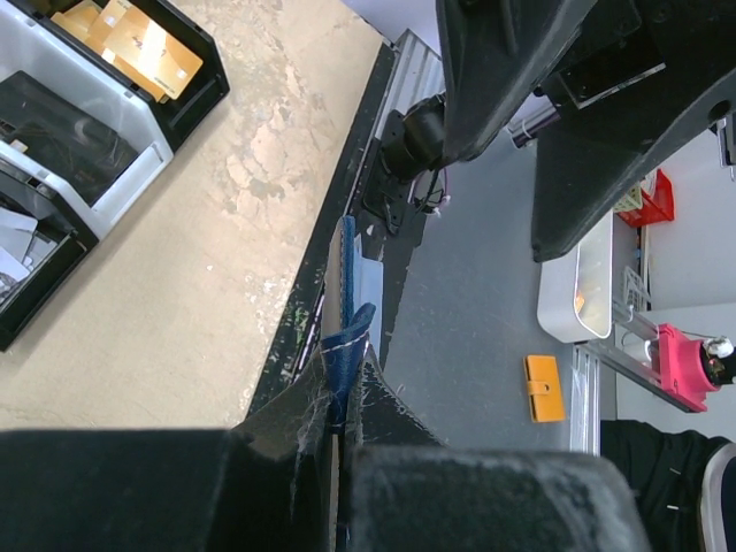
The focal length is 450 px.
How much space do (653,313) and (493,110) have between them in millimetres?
3094

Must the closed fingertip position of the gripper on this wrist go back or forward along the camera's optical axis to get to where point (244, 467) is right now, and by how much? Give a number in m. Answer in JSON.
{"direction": "back", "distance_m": 0.110}

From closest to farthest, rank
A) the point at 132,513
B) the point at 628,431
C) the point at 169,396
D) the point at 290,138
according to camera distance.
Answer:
the point at 132,513, the point at 169,396, the point at 290,138, the point at 628,431

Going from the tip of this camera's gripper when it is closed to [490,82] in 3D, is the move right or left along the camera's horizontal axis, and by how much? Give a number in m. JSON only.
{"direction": "right", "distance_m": 0.042}

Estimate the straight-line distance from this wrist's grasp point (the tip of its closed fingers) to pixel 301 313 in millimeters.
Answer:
407

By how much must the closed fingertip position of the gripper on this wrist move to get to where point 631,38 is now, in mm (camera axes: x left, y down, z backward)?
(-110, -120, -27)

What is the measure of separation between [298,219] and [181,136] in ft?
0.550

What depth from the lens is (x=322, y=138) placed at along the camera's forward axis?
639mm

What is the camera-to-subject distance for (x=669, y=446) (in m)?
1.012

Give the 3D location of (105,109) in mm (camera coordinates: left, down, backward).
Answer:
(264, -167, -434)

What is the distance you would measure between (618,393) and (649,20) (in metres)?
2.723

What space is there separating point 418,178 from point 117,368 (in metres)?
0.484

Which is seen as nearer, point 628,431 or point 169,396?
point 169,396

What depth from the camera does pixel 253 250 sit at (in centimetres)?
53.1

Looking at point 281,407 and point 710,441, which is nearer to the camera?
point 281,407

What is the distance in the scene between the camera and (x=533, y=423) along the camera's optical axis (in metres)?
0.714

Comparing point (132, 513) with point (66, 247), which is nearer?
point (132, 513)

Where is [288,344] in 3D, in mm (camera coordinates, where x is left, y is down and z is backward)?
(101, 76, -526)

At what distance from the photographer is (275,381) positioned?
505 millimetres

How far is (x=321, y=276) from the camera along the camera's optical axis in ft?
1.894

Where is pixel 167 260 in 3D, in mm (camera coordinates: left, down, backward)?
(219, -21, -472)

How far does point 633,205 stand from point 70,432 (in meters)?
1.114

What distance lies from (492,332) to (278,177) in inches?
16.02

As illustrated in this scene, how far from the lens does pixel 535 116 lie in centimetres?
88.2

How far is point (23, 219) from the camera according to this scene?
0.391 meters

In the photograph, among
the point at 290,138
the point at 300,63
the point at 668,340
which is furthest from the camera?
the point at 668,340

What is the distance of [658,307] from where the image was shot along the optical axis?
2750mm
